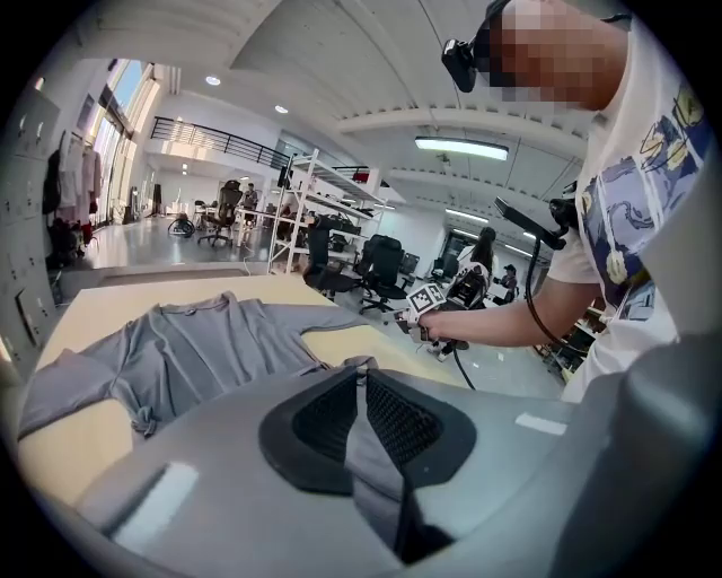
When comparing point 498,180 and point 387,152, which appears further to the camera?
point 387,152

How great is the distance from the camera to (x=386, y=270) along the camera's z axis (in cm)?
260.4

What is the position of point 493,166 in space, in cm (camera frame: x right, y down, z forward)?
(222.4, -199.6, 201.0)

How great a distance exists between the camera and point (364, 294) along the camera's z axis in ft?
10.737

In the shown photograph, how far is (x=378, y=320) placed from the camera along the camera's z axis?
2.424 m

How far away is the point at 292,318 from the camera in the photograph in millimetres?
540

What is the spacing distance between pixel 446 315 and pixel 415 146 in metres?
3.305

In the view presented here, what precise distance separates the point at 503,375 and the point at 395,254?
239.8cm

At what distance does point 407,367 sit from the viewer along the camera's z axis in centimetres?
48.3

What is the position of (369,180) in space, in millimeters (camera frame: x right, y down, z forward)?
(256, -2490, 3560)

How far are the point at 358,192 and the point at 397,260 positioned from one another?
1553 mm

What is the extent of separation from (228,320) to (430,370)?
63.0 centimetres

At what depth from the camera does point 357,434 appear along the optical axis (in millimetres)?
250

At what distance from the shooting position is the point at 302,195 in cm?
196.3

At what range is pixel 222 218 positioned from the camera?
244.6 cm

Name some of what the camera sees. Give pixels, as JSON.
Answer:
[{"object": "robe", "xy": [192, 344]}]

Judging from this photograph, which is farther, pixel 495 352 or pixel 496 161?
pixel 495 352

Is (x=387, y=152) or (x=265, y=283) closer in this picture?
(x=265, y=283)
